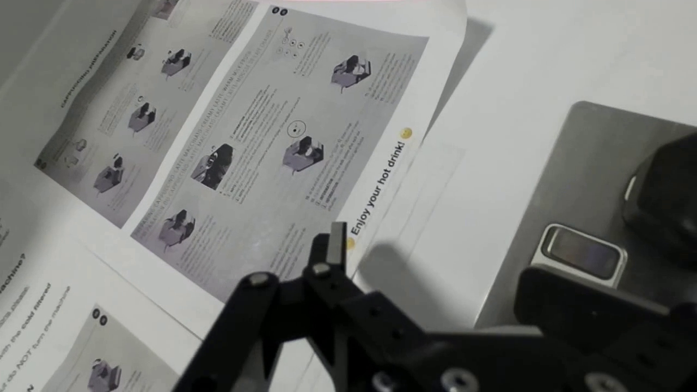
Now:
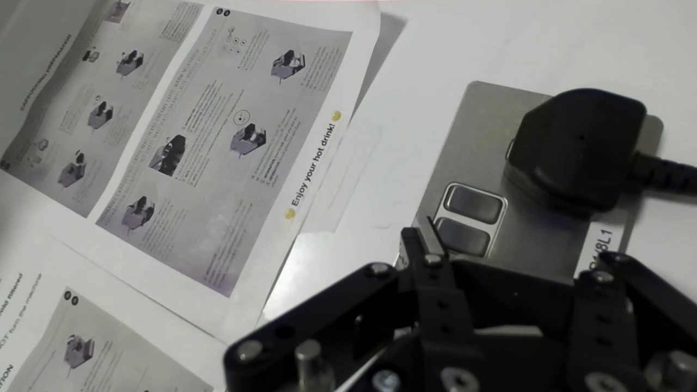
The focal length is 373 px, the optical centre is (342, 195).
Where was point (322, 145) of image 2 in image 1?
[389, 165]
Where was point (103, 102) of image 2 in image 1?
[146, 103]
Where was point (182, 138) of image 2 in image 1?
[229, 148]
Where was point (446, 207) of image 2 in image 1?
[546, 253]
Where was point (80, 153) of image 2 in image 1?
[119, 157]
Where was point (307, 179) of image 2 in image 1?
[370, 205]
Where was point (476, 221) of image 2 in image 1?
[585, 274]
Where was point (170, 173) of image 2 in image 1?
[214, 186]
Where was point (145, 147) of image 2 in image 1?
[188, 155]
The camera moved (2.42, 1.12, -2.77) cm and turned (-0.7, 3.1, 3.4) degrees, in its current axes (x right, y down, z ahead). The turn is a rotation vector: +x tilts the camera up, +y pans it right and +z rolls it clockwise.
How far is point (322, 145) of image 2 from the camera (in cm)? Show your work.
Same point in image 1: (389, 165)
Lens distortion: small
Without the rotation = (389, 165) rotated by (0.7, -3.1, -3.4) degrees = (367, 158)
Disparity in x = 367 - 322 = 45 px
Pixels from centre = 367 - 342 = 25 px
Depth = (focal length · move right - pixels from centre · move ahead) / disparity = (373 · 2.42 - 25 · (-2.77)) / 45 = (902.66 - (-69.25)) / 45 = 971.91 / 45 = 21.6 cm
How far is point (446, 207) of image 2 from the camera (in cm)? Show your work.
Same point in image 1: (546, 253)
Lens distortion: small
Without the rotation = (546, 253) rotated by (0.7, -3.1, -3.4) degrees = (523, 236)
Disparity in x = 523 - 446 = 77 px
Pixels from centre = 523 - 342 = 181 px
Depth = (focal length · move right - pixels from centre · move ahead) / disparity = (373 · 2.42 - 181 · (-2.77)) / 77 = (902.66 - (-501.37)) / 77 = 1404.03 / 77 = 18.2 cm
